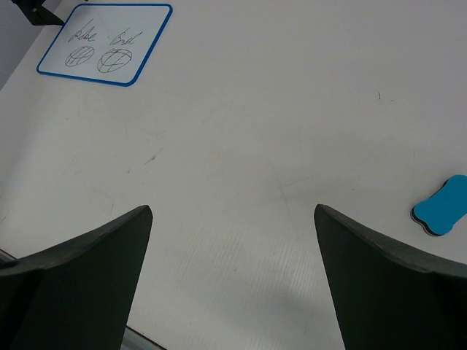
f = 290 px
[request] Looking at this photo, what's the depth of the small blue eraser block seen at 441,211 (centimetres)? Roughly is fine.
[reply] Looks like 33 centimetres.
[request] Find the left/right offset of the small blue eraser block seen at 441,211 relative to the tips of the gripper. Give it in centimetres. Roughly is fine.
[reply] It comes to 24 centimetres right.
